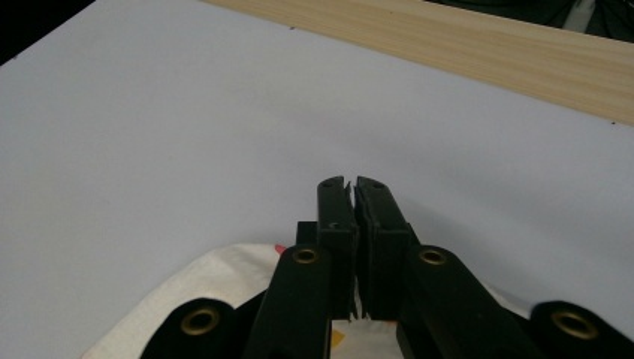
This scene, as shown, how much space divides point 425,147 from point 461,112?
0.099 feet

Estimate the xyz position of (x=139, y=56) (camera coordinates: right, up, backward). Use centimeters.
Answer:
(-13.5, 9.5, -24.7)

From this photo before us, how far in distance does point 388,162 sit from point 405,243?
0.095 m

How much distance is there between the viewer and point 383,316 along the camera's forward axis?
0.078 m

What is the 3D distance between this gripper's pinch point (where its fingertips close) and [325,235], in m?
0.037

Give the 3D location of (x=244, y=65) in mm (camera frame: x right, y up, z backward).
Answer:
(-49, 79, -223)

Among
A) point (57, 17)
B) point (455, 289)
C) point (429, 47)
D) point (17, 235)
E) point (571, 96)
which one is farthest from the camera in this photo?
point (57, 17)

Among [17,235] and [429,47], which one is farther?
[429,47]

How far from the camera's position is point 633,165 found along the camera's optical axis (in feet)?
0.475

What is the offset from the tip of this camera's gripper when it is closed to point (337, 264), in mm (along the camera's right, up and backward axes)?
(-4, -12, 35)

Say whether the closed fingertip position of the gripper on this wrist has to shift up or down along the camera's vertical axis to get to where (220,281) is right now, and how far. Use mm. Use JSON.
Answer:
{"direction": "down", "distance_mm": 36}

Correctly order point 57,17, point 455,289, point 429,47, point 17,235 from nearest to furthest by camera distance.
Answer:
point 455,289, point 17,235, point 429,47, point 57,17

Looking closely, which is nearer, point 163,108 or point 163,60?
point 163,108

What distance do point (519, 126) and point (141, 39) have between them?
275 mm

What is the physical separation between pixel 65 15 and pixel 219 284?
328mm

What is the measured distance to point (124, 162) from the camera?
0.193 metres

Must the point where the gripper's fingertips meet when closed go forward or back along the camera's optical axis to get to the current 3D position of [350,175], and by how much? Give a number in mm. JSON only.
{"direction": "forward", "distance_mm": 52}

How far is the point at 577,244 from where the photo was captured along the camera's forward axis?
13.1cm

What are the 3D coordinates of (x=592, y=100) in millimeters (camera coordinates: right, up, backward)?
(167, 48, -194)

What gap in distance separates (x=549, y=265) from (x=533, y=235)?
1.3cm

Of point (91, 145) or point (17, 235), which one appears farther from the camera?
point (91, 145)

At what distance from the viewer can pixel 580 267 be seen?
0.414 feet

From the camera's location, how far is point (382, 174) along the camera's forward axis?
16.1cm

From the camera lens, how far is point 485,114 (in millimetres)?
171

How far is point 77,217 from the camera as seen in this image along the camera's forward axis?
0.177 metres

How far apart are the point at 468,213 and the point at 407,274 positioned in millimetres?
91

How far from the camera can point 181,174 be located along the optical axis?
0.181 m
